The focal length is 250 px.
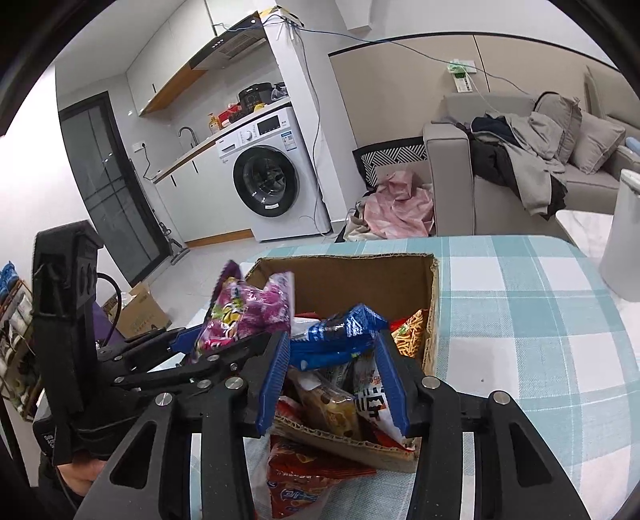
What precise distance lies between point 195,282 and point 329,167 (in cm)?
140.2

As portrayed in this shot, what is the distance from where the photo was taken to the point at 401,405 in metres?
0.070

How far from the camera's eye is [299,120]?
134.9 centimetres

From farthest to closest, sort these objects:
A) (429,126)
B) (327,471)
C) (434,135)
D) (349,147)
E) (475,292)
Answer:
(349,147) → (429,126) → (434,135) → (475,292) → (327,471)

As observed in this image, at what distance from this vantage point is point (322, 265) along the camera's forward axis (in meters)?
0.267

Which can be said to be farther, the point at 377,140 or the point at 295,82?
the point at 377,140

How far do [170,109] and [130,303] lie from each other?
2.365m

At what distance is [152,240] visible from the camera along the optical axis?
2254 mm

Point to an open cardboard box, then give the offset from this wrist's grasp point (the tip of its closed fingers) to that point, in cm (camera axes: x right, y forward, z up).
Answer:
[360, 276], offset (2.9, 12.6, 3.6)

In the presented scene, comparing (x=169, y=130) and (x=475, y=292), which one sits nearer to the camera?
(x=475, y=292)

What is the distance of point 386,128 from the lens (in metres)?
1.672

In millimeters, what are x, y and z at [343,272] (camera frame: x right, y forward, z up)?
(13, 260, 5)

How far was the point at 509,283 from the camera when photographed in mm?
292

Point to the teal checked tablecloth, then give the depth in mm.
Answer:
(520, 320), 240 mm

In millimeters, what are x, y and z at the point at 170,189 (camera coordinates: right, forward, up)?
(-1712, 2078, 927)

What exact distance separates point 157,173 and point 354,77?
2237 millimetres

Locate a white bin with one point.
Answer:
(624, 240)

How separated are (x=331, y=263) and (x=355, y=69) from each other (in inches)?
77.02

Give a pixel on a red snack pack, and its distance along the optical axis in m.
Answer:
[300,484], 0.135 m

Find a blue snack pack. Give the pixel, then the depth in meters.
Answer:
(340, 336), 0.171 meters

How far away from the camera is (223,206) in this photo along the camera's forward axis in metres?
1.991

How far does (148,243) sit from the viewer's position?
2.213 metres
